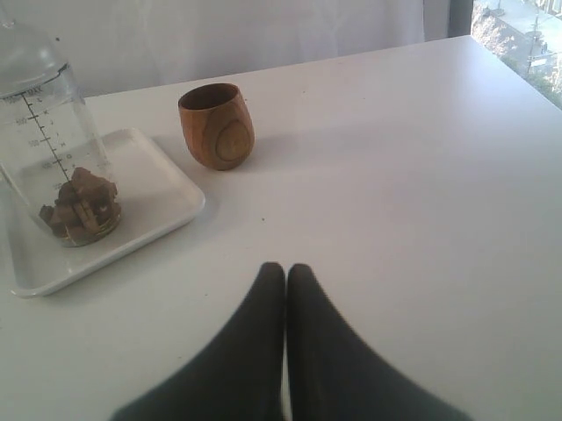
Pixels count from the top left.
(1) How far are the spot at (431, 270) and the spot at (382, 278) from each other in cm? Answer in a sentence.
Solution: The segment joining the spot at (431, 270) and the spot at (382, 278) has a length of 4 cm.
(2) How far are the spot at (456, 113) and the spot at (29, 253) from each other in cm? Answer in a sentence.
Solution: The segment joining the spot at (456, 113) and the spot at (29, 253) has a length of 49 cm.
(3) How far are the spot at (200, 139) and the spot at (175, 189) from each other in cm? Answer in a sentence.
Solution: The segment joining the spot at (200, 139) and the spot at (175, 189) has a length of 6 cm.
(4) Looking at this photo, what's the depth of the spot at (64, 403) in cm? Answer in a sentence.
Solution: The camera is separated from the spot at (64, 403) by 29 cm.
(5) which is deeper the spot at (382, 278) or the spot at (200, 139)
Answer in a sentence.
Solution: Of the two, the spot at (382, 278) and the spot at (200, 139), the farther is the spot at (200, 139).
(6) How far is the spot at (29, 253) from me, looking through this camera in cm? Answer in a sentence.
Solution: The distance between the lens and the spot at (29, 253) is 43 cm.
